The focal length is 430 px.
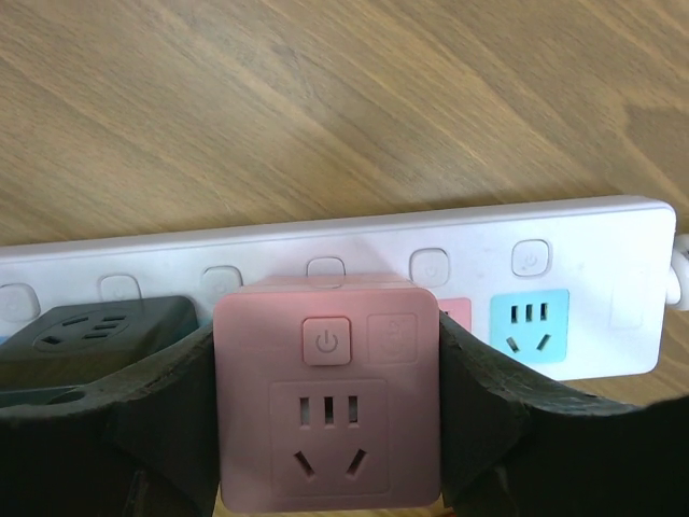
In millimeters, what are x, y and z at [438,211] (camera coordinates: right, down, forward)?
(40, -22, 185)

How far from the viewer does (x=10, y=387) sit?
120mm

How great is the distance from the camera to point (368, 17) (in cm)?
17.3

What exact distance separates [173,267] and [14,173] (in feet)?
0.288

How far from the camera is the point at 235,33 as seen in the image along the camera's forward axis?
6.80 inches

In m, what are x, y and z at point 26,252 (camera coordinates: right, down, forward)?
(-0.132, -0.004, 0.174)

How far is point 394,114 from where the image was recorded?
0.185 meters

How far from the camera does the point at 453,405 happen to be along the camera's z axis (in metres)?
0.100

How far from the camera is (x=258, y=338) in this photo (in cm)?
11.2

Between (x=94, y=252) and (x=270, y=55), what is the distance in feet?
0.354

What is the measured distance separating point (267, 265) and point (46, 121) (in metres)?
0.114

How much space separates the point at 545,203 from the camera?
0.599 feet

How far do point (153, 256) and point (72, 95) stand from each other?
0.078 m

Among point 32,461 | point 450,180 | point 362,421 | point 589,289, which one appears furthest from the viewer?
point 450,180

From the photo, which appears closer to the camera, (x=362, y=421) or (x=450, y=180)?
(x=362, y=421)

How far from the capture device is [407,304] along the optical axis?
114 mm

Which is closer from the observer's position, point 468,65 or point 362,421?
point 362,421
